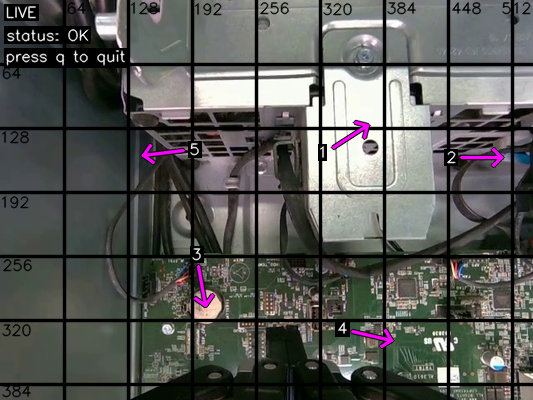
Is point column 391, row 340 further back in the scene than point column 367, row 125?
Yep
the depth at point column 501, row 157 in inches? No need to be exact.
8 in
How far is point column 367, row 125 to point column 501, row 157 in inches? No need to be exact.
5 in
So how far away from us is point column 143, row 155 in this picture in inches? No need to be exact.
8 in
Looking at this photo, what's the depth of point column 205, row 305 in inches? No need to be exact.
8 in
